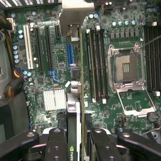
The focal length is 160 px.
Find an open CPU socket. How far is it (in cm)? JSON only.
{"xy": [125, 66], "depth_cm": 33.5}
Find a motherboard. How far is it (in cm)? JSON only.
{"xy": [53, 89], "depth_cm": 33.3}
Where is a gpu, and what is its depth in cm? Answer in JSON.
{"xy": [75, 109], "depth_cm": 13.8}
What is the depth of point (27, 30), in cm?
30.9
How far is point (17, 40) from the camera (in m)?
0.322
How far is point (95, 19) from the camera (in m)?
0.326
